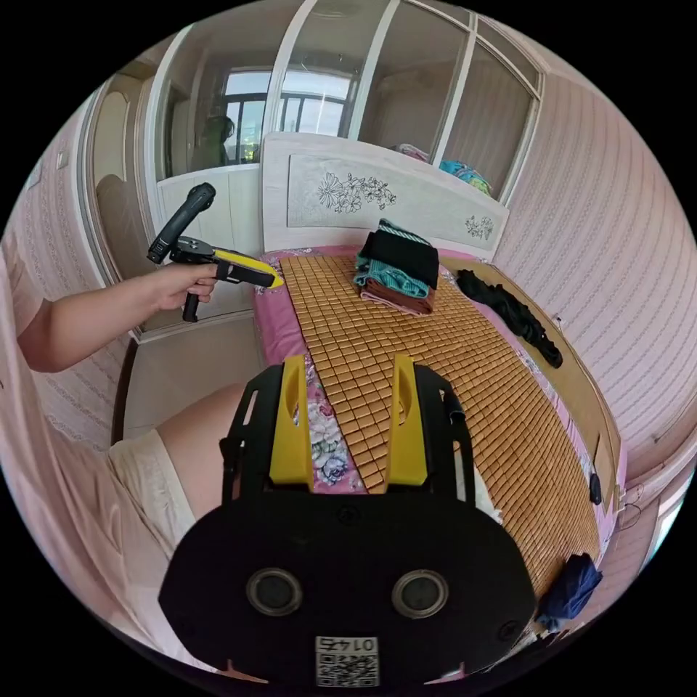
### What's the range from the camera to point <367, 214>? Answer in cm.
Roughly 85 centimeters.

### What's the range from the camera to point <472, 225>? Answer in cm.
Roughly 110 centimeters.

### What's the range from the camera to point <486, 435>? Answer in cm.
Roughly 47 centimeters.

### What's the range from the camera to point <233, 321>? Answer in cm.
Roughly 124 centimeters.

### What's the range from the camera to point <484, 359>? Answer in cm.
Roughly 65 centimeters.

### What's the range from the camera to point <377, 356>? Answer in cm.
Roughly 56 centimeters.

